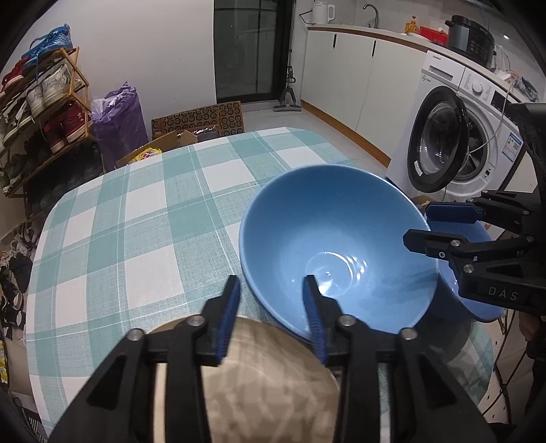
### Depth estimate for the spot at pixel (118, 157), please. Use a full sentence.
The camera sees the spot at pixel (118, 157) at a depth of 0.647 m.

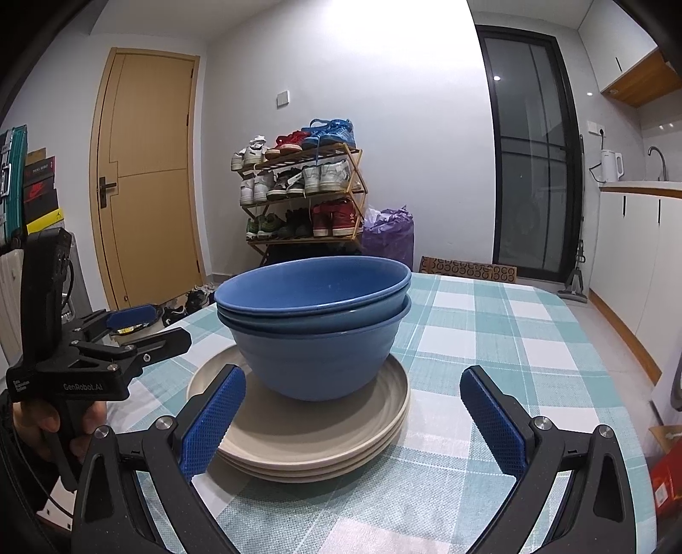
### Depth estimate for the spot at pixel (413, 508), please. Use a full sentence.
The camera sees the spot at pixel (413, 508) at a depth of 0.131 m.

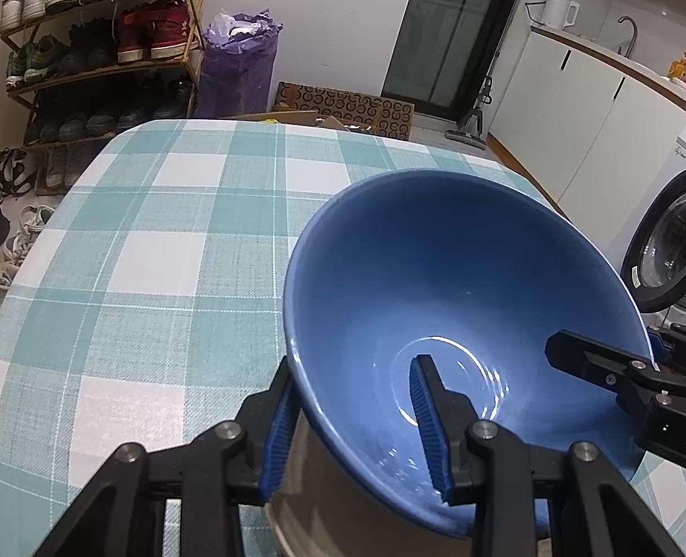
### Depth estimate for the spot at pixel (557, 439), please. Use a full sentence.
The camera sees the spot at pixel (557, 439) at a depth of 0.135 m.

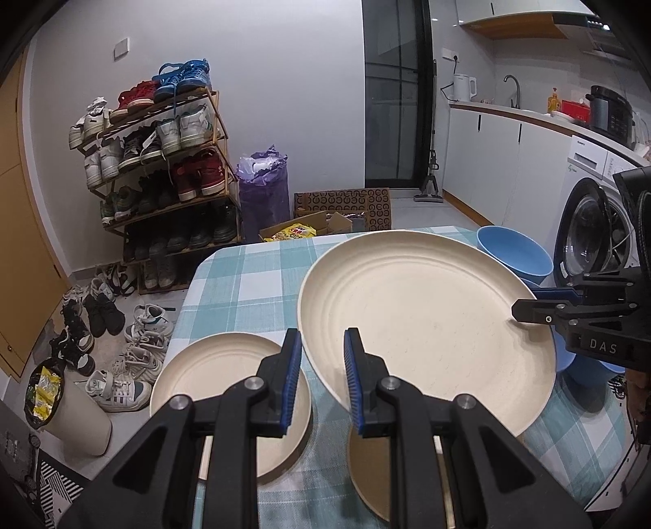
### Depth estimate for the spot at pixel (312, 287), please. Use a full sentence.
The camera sees the spot at pixel (312, 287) at a depth of 0.167 m.

